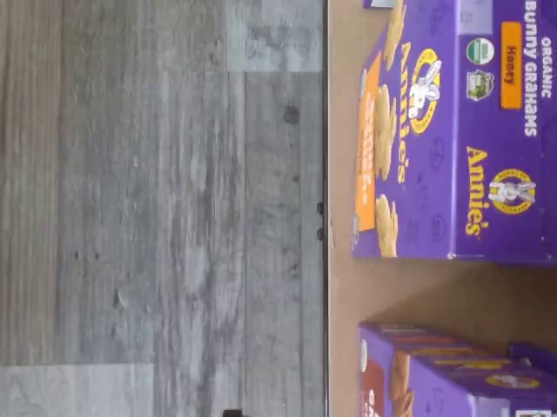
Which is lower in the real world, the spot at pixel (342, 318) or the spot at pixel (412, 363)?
The spot at pixel (342, 318).

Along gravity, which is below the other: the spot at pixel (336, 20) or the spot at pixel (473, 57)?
The spot at pixel (336, 20).

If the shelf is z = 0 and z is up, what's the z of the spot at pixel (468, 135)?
About 20.0 cm.

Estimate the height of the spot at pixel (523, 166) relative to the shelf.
About 20.1 cm.

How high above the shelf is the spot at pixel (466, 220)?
About 20.0 cm.

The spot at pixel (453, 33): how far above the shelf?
About 19.7 cm.

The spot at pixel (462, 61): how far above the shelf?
About 19.9 cm.

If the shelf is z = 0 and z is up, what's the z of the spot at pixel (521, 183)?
About 20.1 cm.

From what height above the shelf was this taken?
About 38.5 cm.

